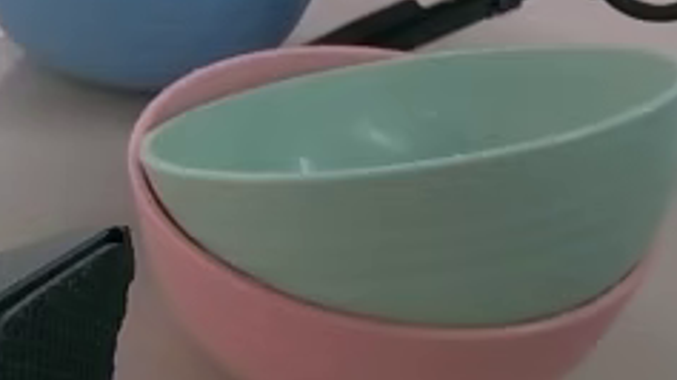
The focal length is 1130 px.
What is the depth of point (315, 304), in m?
0.245
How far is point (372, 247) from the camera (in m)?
0.235
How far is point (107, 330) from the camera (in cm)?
9.6
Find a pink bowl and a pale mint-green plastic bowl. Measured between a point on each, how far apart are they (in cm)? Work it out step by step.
Pink bowl: at (347, 370), depth ~ 25.2 cm
Pale mint-green plastic bowl: at (449, 187), depth ~ 22.8 cm
Gap in the image plane ~ 4.7 cm
Depth gap = 25.2 - 22.8 = 2.4 cm
Total distance = sqrt(gap in the image plane**2 + depth gap**2) = sqrt(4.7**2 + 2.4**2) = 5.3 cm
